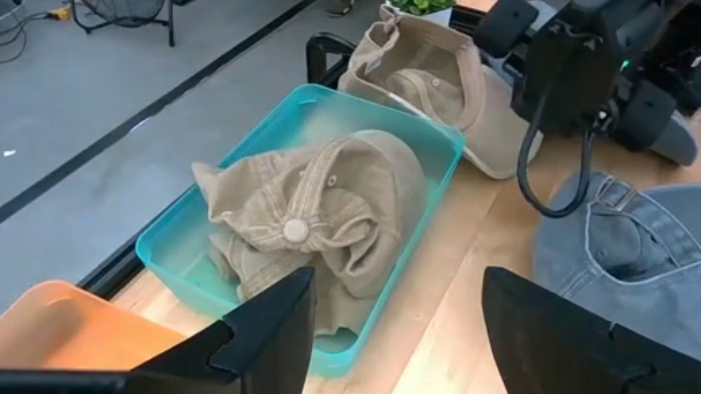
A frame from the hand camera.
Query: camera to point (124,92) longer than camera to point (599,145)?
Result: Yes
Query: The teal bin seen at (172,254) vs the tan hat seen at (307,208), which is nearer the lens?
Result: tan hat
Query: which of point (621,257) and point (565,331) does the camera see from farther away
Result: point (621,257)
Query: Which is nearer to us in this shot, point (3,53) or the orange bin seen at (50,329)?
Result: orange bin seen at (50,329)
